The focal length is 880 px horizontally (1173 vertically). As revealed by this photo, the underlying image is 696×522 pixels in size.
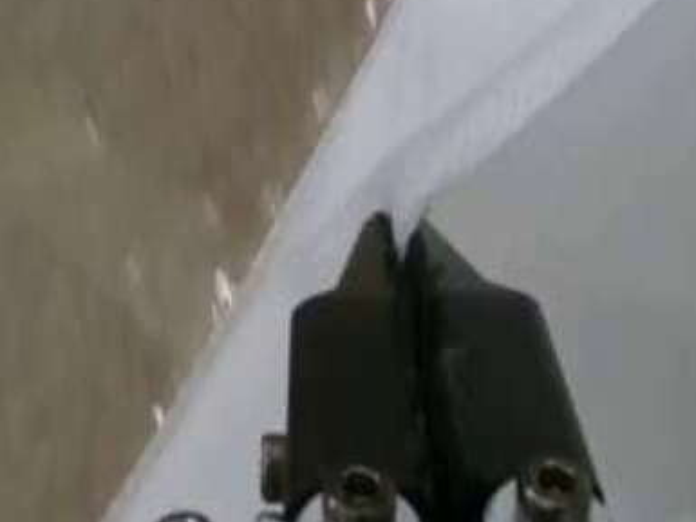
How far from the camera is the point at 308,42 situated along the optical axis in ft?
1.106

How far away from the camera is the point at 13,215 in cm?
40.3

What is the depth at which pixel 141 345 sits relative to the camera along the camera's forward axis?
32.6 centimetres

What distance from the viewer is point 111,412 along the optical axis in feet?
1.058

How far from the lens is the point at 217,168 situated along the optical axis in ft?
1.110

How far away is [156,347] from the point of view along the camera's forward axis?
322 millimetres

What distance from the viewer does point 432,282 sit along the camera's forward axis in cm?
11.8

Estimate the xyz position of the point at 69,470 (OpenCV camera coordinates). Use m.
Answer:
(-0.103, 0.058, 0.323)

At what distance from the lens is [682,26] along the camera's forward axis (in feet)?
0.507

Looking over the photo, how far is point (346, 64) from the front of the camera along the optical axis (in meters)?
0.321
